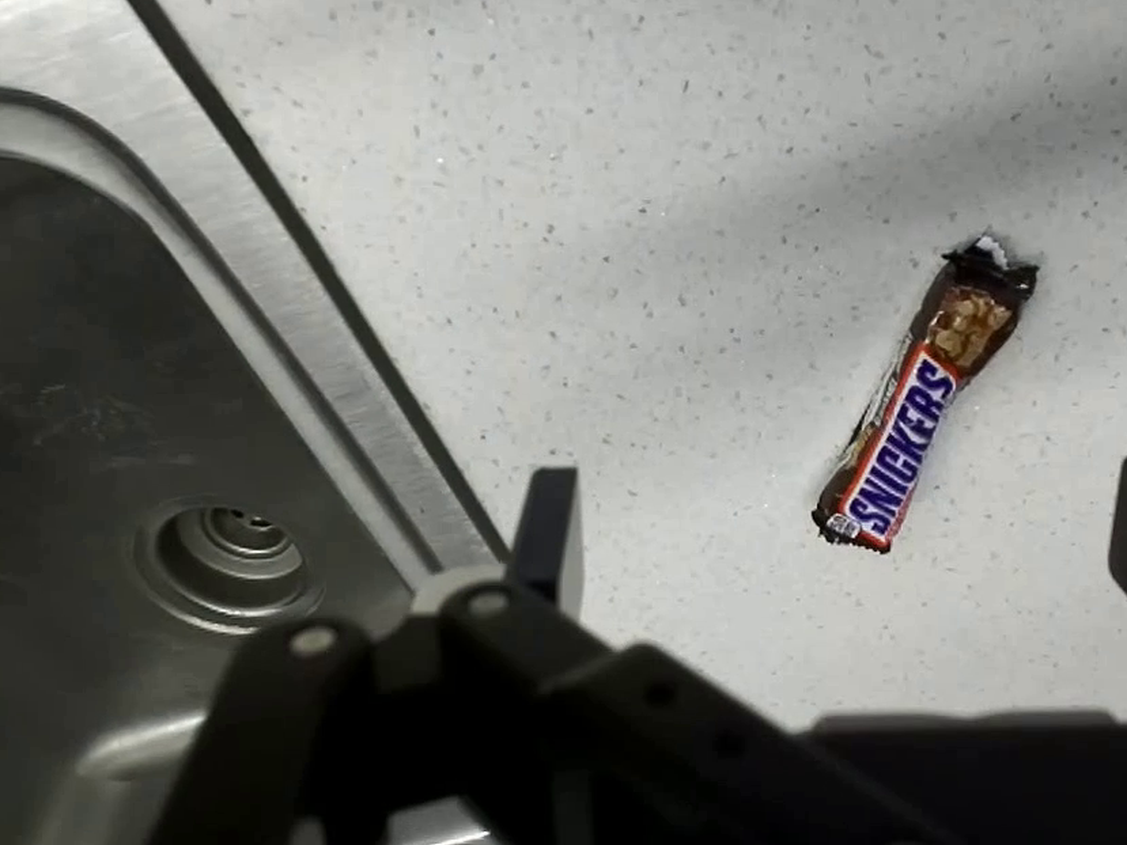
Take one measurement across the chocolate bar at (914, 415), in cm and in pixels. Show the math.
Actual size ≈ 12.3 cm
Edges: (848, 542), (1002, 249)
Apparent size = √((1002 - 848)² + (542 - 249)²) = 331 px
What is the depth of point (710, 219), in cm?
32.9
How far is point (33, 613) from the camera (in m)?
0.606
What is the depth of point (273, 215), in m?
0.322
